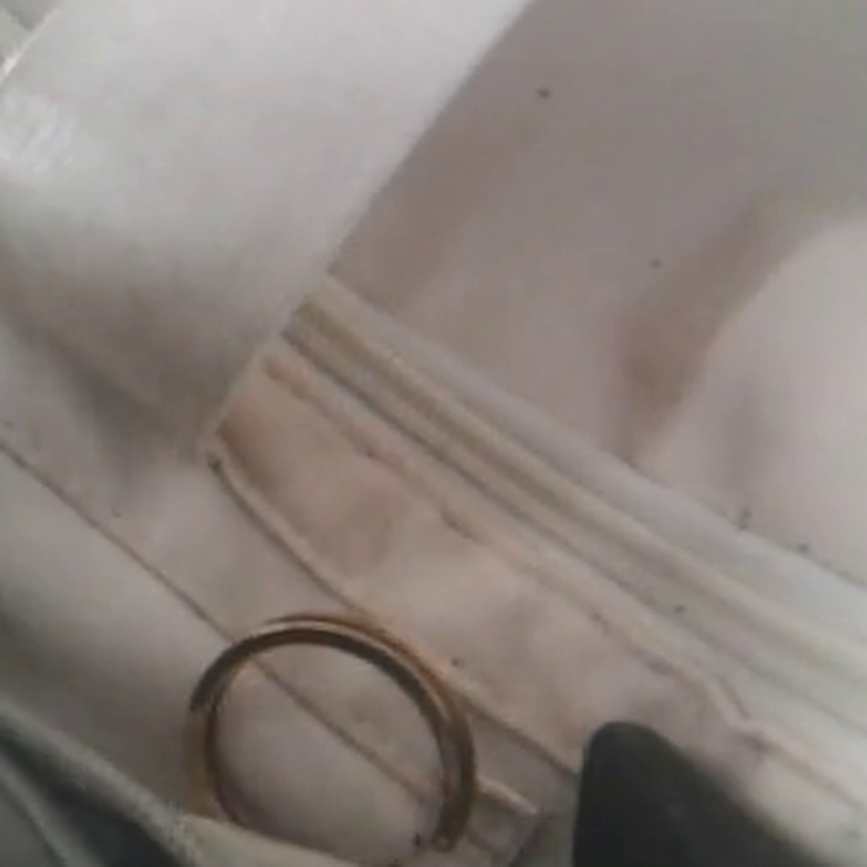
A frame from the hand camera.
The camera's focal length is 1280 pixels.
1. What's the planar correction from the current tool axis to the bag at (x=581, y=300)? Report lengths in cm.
Right: 3.1 cm, then up: 4.2 cm
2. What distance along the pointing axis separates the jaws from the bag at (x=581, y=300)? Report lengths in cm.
About 3.0 cm
